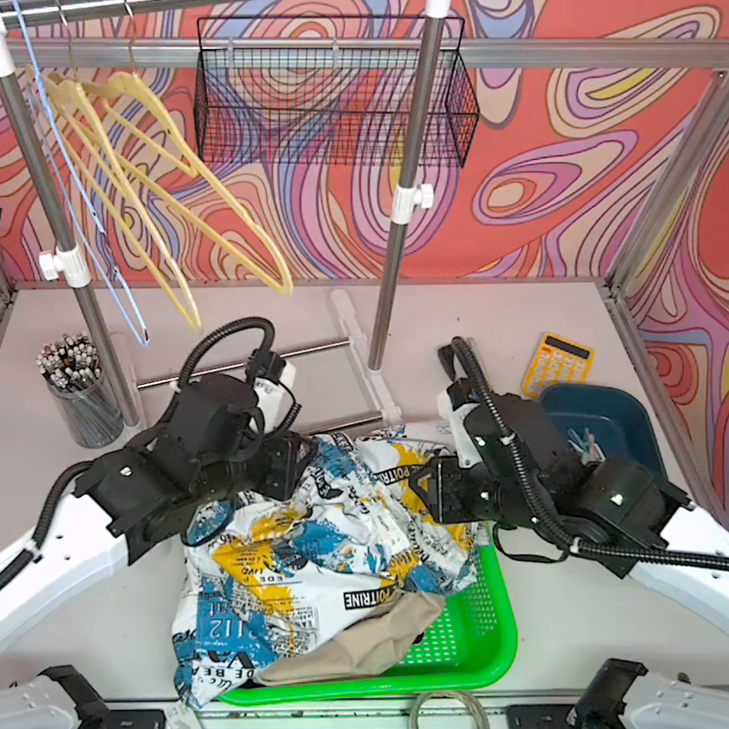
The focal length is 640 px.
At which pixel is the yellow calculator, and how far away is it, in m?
(555, 360), 1.091 m
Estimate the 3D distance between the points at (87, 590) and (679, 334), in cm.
102.5
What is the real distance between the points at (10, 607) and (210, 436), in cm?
19.6
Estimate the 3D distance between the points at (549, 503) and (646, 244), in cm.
84.5
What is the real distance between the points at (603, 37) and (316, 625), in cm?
88.3
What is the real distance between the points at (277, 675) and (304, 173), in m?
0.761
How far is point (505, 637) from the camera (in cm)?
74.1
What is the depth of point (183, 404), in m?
0.550
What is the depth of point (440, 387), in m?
1.073
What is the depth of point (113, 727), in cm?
75.2
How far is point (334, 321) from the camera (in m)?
1.141
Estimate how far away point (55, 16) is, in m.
0.510
